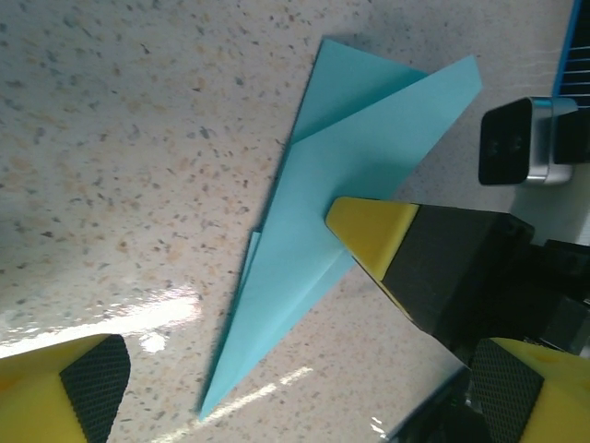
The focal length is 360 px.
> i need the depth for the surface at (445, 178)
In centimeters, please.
31.6 cm
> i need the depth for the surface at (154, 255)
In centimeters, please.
13.5 cm
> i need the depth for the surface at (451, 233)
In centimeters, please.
14.7 cm
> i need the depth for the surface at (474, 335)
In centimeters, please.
15.3 cm
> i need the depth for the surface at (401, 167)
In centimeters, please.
19.6 cm
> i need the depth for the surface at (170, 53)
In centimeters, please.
12.3 cm
